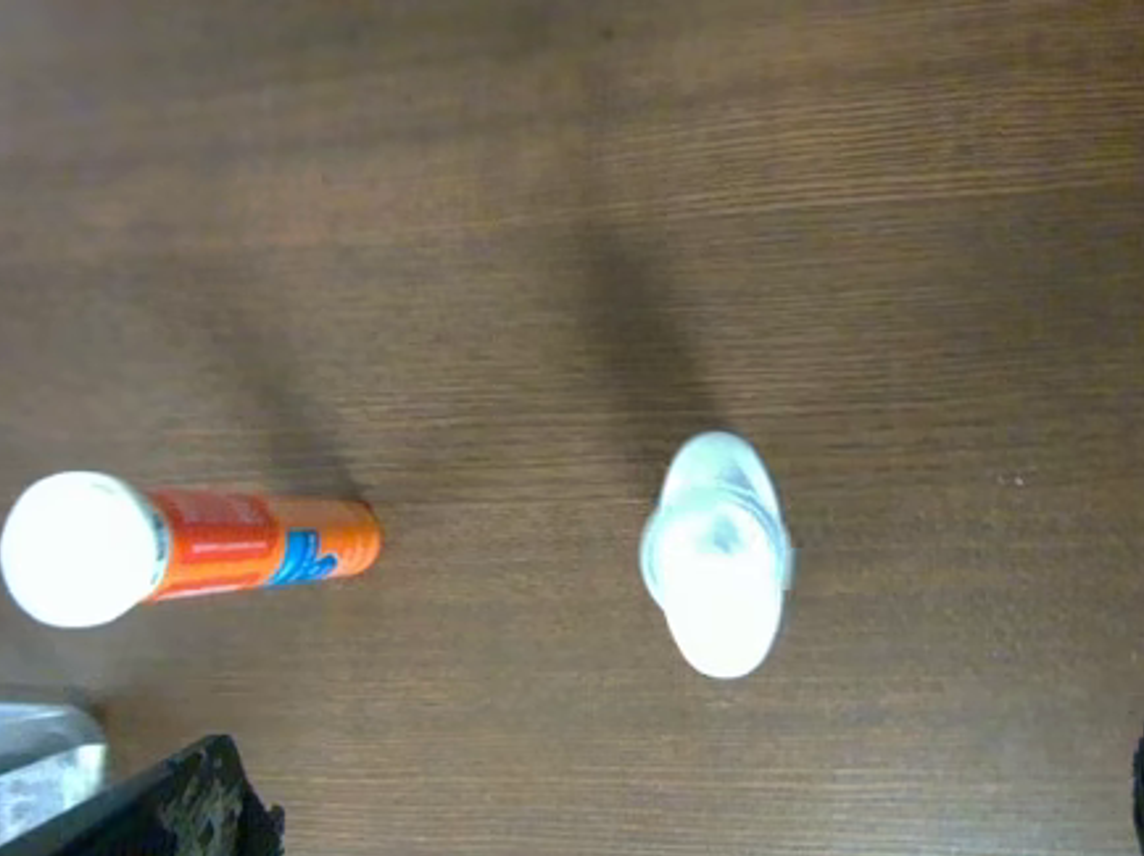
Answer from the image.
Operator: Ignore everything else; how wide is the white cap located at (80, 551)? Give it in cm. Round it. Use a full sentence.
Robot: The true width of the white cap located at (80, 551) is 4 cm.
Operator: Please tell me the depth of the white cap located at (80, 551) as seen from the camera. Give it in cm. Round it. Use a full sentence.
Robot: The distance from the camera to the white cap located at (80, 551) is 19 cm.
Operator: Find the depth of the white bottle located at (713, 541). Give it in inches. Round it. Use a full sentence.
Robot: The camera sees the white bottle located at (713, 541) at a depth of 7 in.
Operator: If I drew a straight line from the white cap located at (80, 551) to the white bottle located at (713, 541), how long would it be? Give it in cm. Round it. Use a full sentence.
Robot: The distance from the white cap located at (80, 551) to the white bottle located at (713, 541) is 14 cm.
